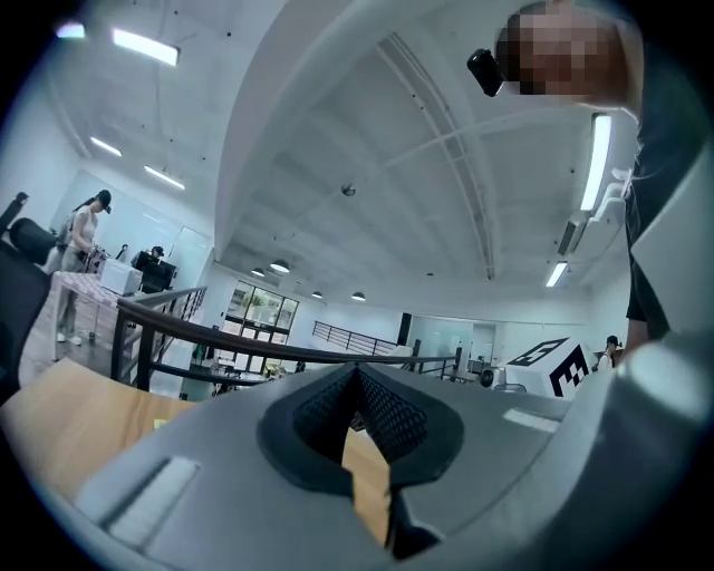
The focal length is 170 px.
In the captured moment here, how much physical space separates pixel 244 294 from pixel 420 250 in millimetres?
7212

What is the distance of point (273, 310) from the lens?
6.910 meters

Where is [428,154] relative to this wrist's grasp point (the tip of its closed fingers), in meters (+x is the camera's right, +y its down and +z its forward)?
(1.008, -1.850, 1.821)

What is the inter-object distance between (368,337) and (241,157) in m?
6.632

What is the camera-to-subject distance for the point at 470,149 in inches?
57.95

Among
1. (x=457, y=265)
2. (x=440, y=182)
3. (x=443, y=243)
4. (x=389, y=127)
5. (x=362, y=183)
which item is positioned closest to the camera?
(x=389, y=127)

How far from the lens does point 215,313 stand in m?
5.729

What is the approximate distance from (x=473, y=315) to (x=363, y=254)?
4.204 metres

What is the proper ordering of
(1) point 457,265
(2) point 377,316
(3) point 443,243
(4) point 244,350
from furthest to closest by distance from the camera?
(2) point 377,316 > (1) point 457,265 > (3) point 443,243 > (4) point 244,350

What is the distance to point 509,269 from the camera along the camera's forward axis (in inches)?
150.82

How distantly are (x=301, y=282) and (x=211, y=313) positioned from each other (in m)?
4.088

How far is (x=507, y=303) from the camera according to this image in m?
4.249

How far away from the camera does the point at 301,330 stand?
7026 millimetres

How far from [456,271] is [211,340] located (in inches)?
237.09

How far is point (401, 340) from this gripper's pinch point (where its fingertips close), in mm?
7072

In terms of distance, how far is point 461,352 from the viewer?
431.1 cm

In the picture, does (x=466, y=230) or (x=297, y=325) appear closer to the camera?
(x=466, y=230)

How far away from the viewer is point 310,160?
2483 millimetres

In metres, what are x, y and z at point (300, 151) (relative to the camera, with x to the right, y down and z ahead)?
(-0.937, -2.189, 2.322)

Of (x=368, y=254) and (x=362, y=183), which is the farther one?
(x=368, y=254)

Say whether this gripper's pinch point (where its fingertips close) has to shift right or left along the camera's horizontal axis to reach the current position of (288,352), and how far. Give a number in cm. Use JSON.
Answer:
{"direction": "left", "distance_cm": 41.6}

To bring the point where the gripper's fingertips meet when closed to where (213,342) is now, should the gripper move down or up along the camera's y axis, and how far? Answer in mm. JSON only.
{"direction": "down", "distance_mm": 240}

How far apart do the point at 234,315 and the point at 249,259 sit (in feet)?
8.258

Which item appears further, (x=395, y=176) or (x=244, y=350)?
(x=395, y=176)

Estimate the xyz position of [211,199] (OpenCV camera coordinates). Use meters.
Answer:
(-3.876, -2.212, 3.390)

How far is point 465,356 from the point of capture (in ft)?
17.742

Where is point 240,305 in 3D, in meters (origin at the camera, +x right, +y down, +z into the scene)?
(-5.088, 1.022, 6.485)
